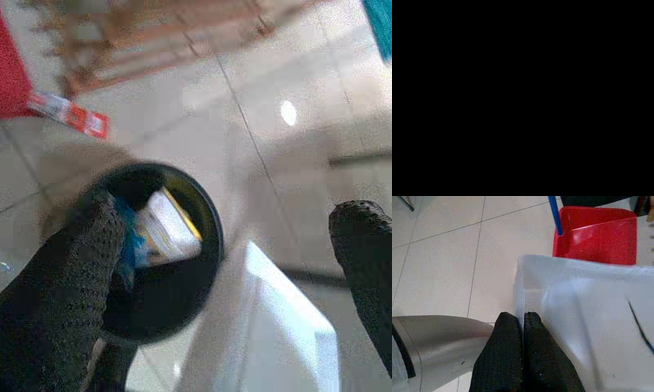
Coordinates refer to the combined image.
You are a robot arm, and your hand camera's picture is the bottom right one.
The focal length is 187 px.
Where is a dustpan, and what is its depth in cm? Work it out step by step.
Position in the image: (596, 234)
Endpoints: (555, 225), (636, 237)
Size in pixels = √((636 − 555)² + (237 − 225)²) = 82 px
Actual size ≈ 27.9 cm
Depth = focal length × actual size / size in pixels = 187 × 27.9 / 82 = 63.6 cm
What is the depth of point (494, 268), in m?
0.861
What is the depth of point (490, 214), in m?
0.965
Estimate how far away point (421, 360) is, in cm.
18.9
